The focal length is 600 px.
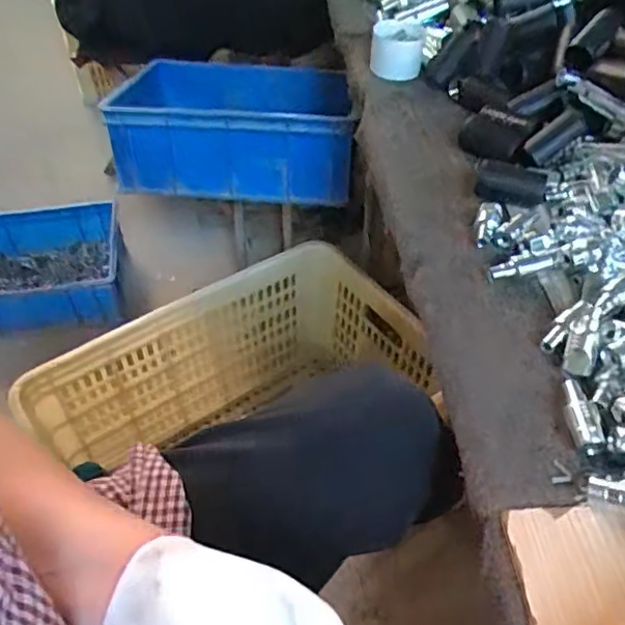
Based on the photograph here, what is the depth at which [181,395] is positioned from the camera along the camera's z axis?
39.49 inches

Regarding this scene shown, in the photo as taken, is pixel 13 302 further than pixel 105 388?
Yes

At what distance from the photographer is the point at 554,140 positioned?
60.3 cm

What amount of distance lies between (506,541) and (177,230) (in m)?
1.19

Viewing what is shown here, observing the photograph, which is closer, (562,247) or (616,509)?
(616,509)

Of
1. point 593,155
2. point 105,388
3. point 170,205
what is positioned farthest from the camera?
point 170,205

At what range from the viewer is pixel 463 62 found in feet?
2.36

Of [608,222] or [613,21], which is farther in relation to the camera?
[613,21]

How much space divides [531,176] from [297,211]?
0.80 meters

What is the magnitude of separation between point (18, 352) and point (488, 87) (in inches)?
38.46

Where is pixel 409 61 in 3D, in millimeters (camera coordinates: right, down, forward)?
(121, -311, 743)

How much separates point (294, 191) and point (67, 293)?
0.47m

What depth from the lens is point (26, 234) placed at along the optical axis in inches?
48.62

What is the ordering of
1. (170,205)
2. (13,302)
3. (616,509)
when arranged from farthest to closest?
(170,205), (13,302), (616,509)

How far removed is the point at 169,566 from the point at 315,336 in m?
0.83

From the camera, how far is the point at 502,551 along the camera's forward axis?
355 millimetres

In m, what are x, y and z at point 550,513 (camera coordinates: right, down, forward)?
(0.146, 0.123, 0.366)

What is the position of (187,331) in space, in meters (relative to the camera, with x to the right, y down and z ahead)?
(-0.186, 0.028, 0.888)

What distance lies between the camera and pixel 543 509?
36.6cm

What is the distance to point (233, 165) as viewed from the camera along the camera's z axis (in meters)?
0.90

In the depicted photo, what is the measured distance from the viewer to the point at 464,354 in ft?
1.51

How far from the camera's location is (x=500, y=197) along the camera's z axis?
56.8 centimetres

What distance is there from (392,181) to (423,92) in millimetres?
174
